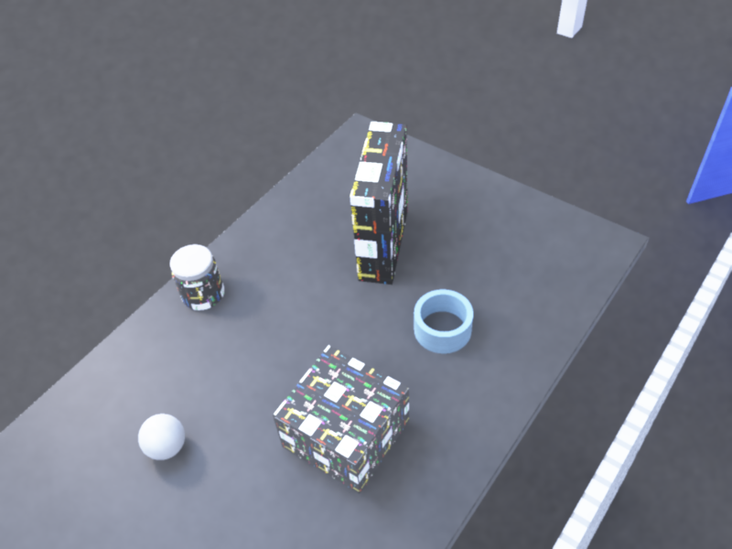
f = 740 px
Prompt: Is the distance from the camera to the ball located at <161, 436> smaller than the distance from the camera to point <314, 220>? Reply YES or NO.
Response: YES

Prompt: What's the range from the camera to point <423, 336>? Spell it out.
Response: one hundred twenty centimetres

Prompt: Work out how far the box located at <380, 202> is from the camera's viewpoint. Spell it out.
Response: one hundred fifteen centimetres

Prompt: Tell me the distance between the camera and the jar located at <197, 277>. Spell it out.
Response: one hundred twenty-three centimetres

